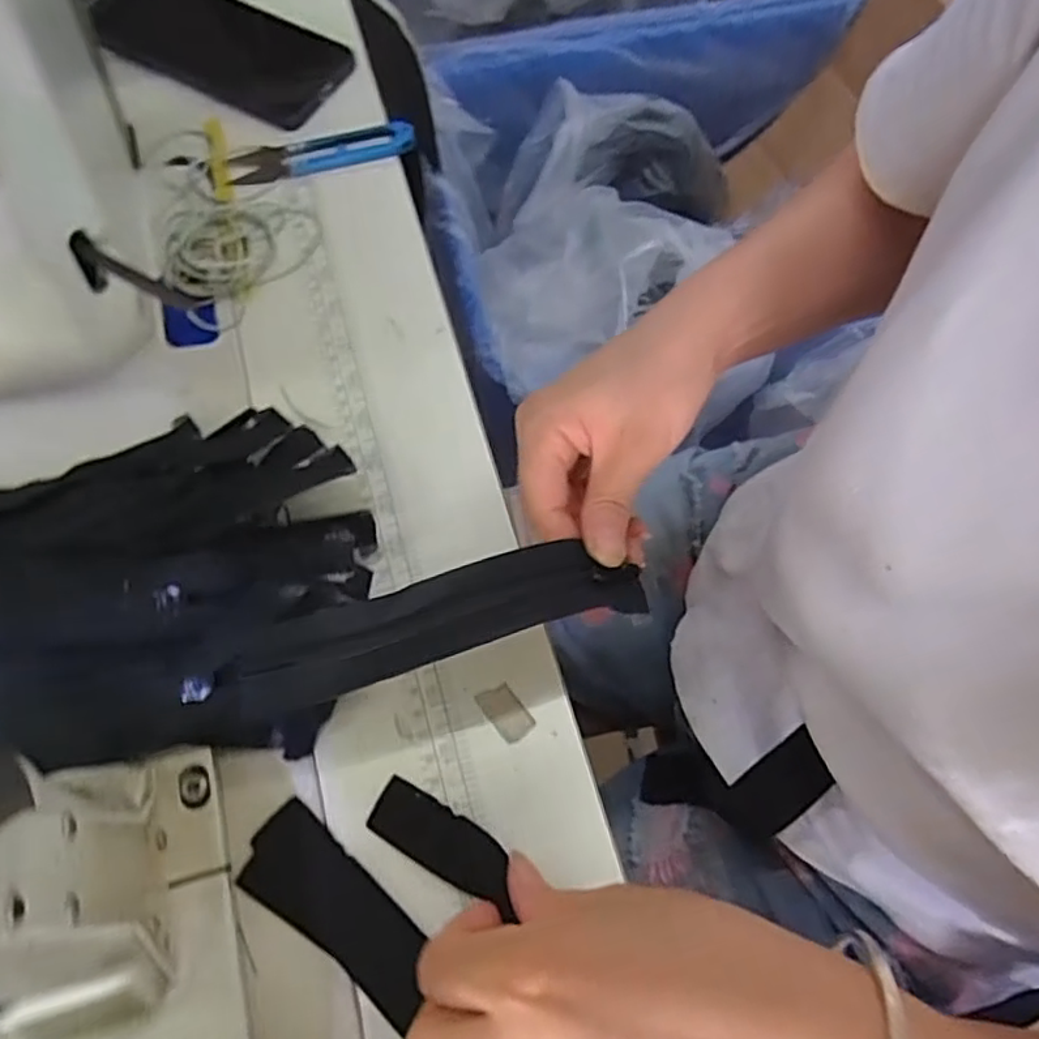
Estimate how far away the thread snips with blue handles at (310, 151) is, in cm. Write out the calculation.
Edges: (231, 171), (415, 137)
True size ≈ 11.7 cm
Size in pixels = √((415 - 231)² + (171 - 137)²) = 187 px
Focal length ≈ 740 px
Distance from the camera = focal length × true size / size in pixels = 740 × 11.7 / 187 = 46.3 cm
